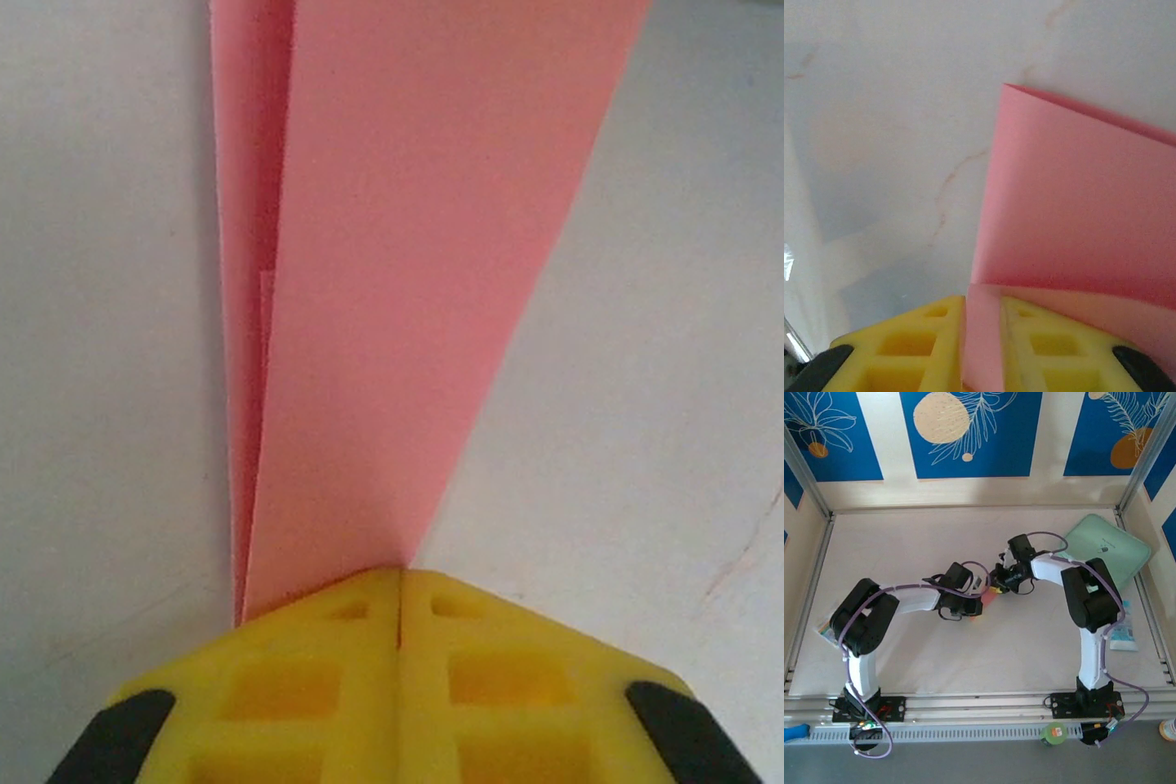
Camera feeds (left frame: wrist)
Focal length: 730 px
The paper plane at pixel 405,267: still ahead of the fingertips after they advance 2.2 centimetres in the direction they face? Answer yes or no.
no

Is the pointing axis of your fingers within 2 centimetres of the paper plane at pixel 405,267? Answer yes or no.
no

